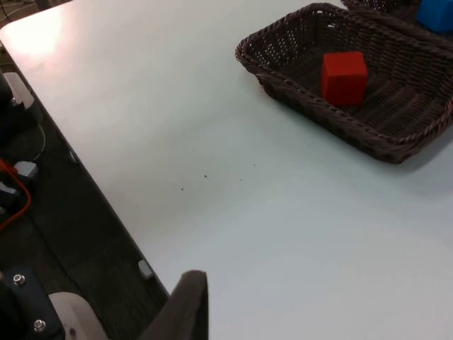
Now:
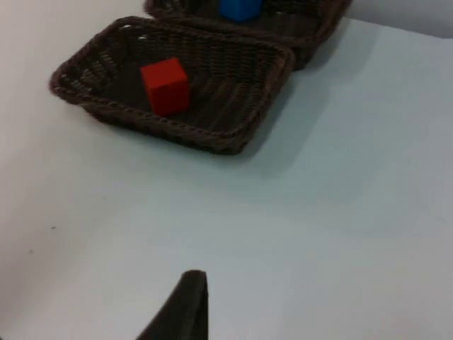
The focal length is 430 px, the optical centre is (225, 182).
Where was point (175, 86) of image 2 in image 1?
[353, 80]
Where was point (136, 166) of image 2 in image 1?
[289, 146]
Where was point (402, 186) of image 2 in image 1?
out of view
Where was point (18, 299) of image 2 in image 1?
[160, 228]
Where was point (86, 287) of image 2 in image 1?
[218, 238]
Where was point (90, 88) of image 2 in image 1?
[268, 62]
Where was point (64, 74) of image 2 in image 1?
[251, 44]
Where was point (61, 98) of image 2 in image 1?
[243, 64]
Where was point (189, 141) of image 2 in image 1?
[350, 136]
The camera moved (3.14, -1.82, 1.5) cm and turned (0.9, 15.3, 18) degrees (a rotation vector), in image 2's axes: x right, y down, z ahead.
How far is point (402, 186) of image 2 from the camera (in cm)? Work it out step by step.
Match in image 1: out of view, so can't triangulate
Estimated depth ≈ 48.9 cm
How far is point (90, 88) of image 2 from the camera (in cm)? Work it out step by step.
Match in image 1: (268, 62)
Lens distortion: small
Corrected for the turn = (268, 62) rotated by (-0.9, -15.3, -18) degrees = (115, 77)
Parallax in x = 115 - 90 = 25 px
Pixels from centre = 115 - 225 = -110 px
Depth = (focal length · move right - pixels from centre · move ahead) / parallax = (430 · 3.14 - (-110) · 1.5) / 25 = (1350.2 - (-165)) / 25 = 1515.2 / 25 = 60.6 cm
